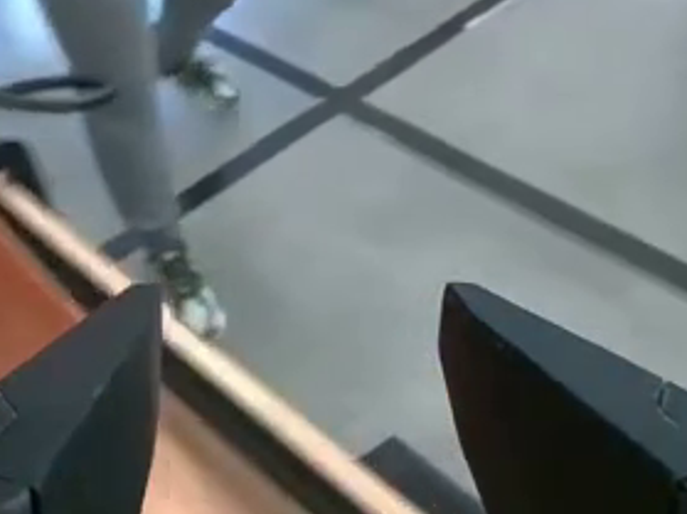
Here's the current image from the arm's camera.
<question>Now find how far pixel 584,293 is from pixel 13,232.
(1) 2.69 metres
(2) 1.29 metres</question>
<answer>2</answer>
<question>Camera-wise, pixel 584,293 or pixel 353,47, which is closer?
(1) pixel 584,293
(2) pixel 353,47</question>
<answer>1</answer>
<question>Looking at this photo, what's the depth of pixel 313,33?
(1) 2.37 metres
(2) 5.06 metres
(3) 3.46 metres</question>
<answer>1</answer>
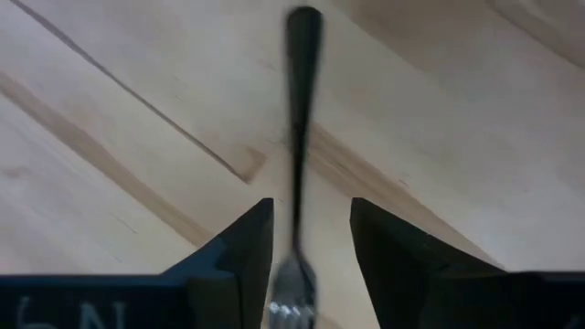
<question>Now find how far pixel 212,60 is from pixel 555,98.
(1) 0.43 metres
(2) 0.15 metres
(3) 0.26 metres</question>
<answer>2</answer>
<question>Camera-wise, pixel 528,40 or pixel 376,310, which is closer?
(1) pixel 376,310
(2) pixel 528,40</question>
<answer>1</answer>
<question>Looking at this photo, what's the depth of pixel 156,70?
(1) 0.27 metres
(2) 0.15 metres</question>
<answer>2</answer>
